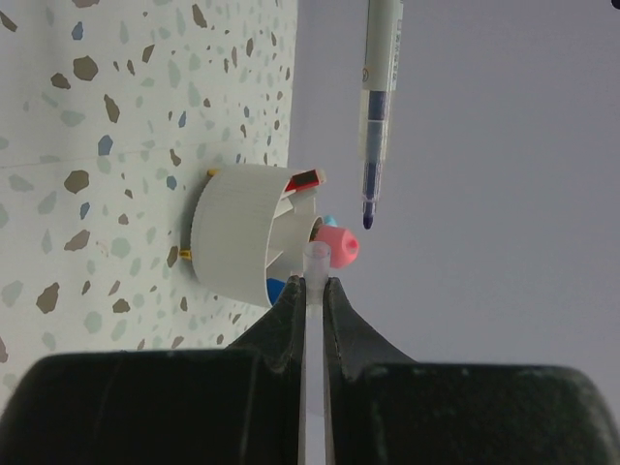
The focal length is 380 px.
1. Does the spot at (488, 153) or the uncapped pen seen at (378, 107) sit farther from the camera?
the spot at (488, 153)
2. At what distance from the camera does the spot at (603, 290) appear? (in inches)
21.9 inches
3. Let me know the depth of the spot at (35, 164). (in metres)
0.219 metres
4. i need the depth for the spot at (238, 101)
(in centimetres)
43.4 centimetres
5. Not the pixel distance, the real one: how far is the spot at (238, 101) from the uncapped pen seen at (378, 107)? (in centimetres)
36.1 centimetres
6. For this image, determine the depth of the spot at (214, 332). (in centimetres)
48.0 centimetres
